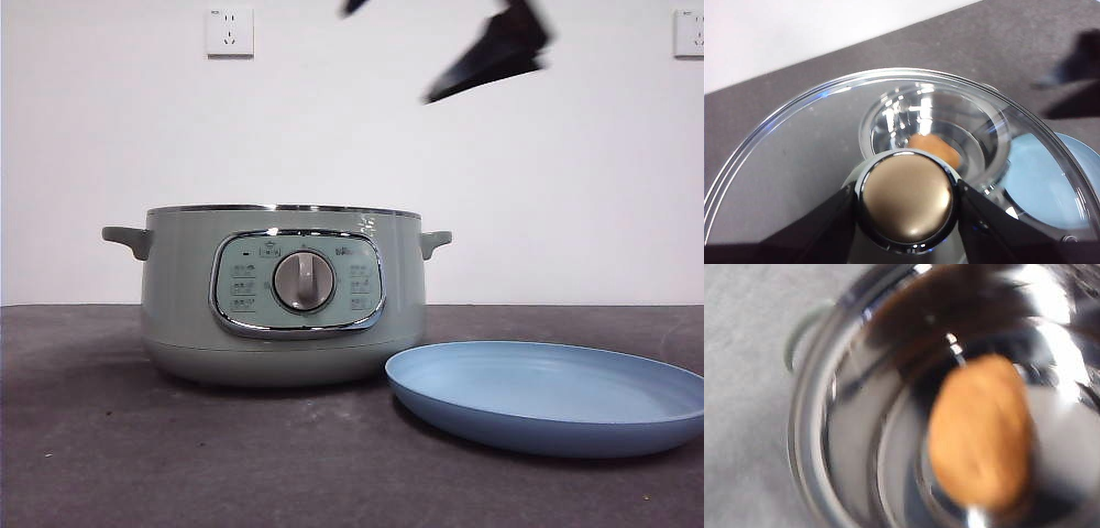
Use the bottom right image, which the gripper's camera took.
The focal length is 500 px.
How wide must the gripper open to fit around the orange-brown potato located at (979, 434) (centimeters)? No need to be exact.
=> 6
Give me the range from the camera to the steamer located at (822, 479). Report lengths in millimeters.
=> 293
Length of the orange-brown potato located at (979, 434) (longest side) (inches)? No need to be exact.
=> 4
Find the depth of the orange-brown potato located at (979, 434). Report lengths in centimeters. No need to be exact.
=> 28
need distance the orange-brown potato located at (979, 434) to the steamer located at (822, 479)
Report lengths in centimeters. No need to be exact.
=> 9
